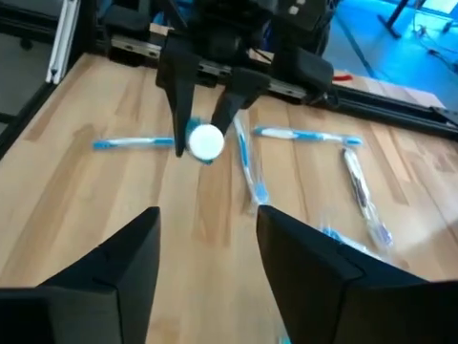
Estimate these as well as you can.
The side-to-side move that centers the gripper on the toothbrush seen at <273, 132> is 4.9 in to the right.
The fingertips would draw level with the toothbrush seen at <273, 132> after a forward move of 14.8 in.
The distance from the fingertips to the white cap seen at <204, 139> is 3.8 in.
